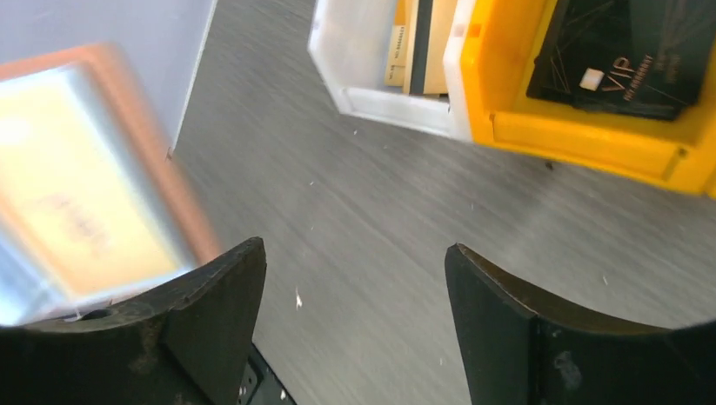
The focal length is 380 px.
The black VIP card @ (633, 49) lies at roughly 8.2 inches from the camera.
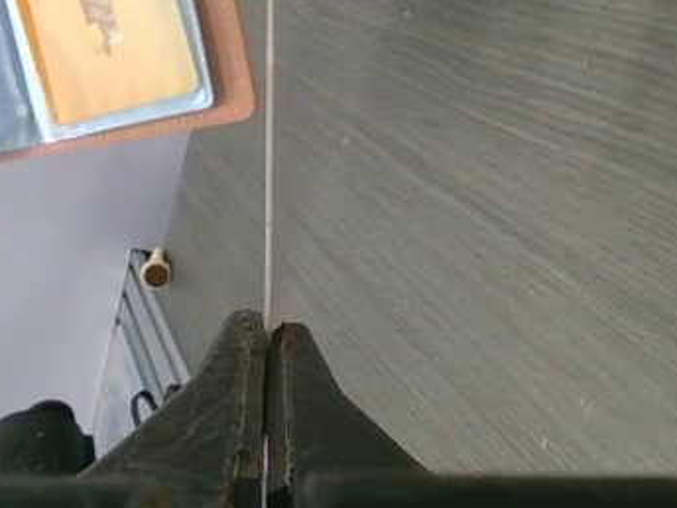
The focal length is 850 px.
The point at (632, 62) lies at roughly 10.7 inches from the camera.
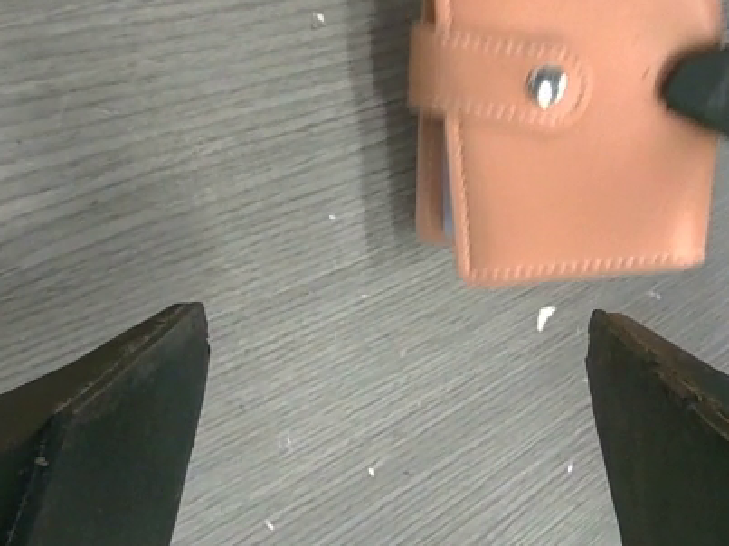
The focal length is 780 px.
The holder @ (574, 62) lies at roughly 7.5 inches from the camera.
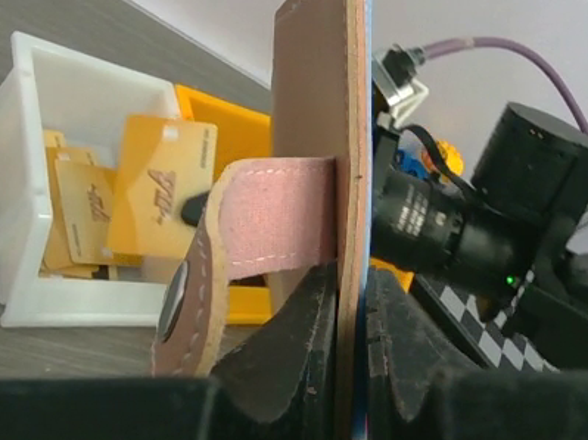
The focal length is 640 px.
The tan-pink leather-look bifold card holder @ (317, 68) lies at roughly 5.1 inches from the camera.
